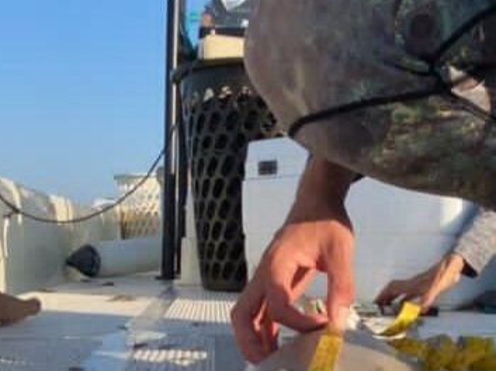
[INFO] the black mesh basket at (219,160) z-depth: 183.3 centimetres
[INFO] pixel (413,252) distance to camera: 153.0 centimetres
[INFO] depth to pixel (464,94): 68.6 centimetres
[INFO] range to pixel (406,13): 67.3 centimetres
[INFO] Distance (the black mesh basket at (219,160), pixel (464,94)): 118.1 centimetres
